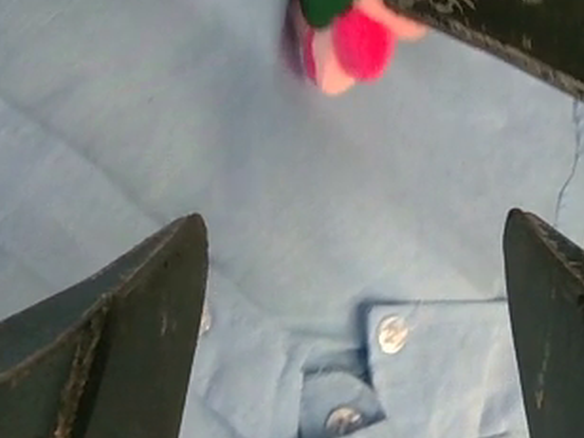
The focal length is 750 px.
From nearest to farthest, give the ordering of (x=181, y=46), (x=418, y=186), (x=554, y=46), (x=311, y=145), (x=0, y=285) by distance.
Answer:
(x=554, y=46) → (x=0, y=285) → (x=181, y=46) → (x=311, y=145) → (x=418, y=186)

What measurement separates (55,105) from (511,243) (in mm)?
121

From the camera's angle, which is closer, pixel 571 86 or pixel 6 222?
pixel 571 86

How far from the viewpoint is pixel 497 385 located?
0.265m

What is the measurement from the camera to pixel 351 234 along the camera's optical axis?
241 mm

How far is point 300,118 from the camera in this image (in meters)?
0.230

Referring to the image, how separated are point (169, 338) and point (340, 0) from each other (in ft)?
0.311

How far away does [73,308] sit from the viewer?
0.329 ft

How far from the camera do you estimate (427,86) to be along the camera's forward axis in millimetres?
262

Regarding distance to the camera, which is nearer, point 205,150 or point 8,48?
point 8,48

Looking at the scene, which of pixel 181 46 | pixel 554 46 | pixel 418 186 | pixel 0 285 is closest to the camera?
pixel 554 46

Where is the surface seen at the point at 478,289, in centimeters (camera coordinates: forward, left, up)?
(27.0, -6.8, -2.5)

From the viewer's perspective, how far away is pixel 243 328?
0.221 m

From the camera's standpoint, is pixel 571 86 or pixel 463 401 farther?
pixel 463 401

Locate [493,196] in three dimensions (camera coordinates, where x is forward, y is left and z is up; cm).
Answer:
(27.6, -7.7, 0.9)

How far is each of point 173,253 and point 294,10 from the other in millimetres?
119

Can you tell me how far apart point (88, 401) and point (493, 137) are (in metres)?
0.219

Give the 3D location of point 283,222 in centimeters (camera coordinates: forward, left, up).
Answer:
(22.8, 0.2, -0.1)

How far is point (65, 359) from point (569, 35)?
12.3 cm

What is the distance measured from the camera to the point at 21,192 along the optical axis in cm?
19.2

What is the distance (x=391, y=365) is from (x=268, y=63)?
0.105 m

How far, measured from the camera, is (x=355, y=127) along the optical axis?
24.5cm

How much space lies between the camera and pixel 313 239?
23.3 centimetres
